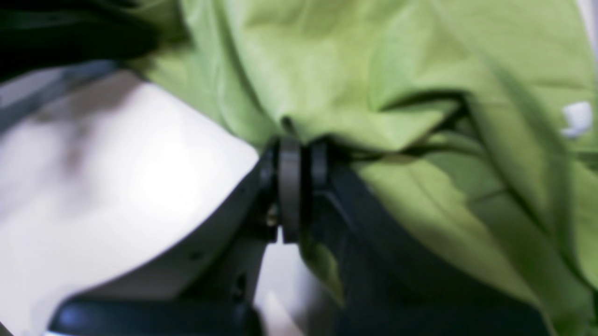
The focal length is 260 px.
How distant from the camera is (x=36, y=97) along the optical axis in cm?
14.9

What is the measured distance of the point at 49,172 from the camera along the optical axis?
0.144m

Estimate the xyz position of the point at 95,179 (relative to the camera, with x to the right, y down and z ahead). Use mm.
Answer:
(-117, 7, 145)

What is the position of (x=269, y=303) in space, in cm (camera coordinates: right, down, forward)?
(-1.6, 7.4, 14.0)

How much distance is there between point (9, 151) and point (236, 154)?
0.131m

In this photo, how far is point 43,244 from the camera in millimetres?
141

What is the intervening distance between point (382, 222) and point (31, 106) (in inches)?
8.04

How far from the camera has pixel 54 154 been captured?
14.5cm

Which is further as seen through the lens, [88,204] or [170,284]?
[88,204]

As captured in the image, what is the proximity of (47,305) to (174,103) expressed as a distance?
0.432 feet

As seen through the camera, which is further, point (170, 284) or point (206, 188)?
point (206, 188)

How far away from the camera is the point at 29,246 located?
14.0 centimetres

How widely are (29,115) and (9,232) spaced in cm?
6.7

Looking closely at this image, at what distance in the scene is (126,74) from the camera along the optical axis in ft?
0.502

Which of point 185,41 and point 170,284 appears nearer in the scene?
point 170,284

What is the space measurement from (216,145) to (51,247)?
107mm

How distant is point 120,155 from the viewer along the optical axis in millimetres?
147

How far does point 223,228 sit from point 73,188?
134mm

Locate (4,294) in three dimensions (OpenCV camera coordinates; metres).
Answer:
(-0.164, 0.070, 0.138)

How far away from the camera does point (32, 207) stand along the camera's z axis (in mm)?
142

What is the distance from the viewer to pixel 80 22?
0.119 metres
